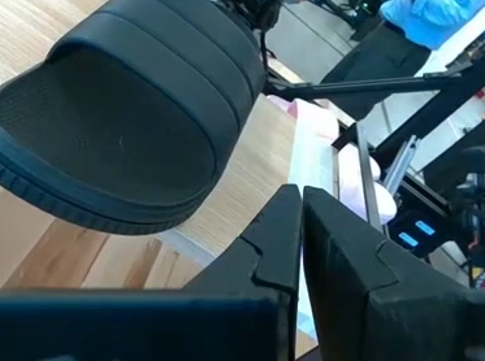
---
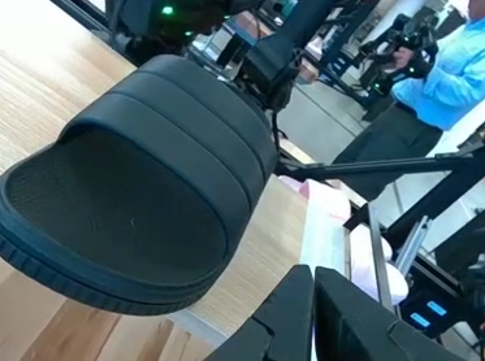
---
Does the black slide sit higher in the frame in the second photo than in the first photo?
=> no
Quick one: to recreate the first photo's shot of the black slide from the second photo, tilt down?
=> yes
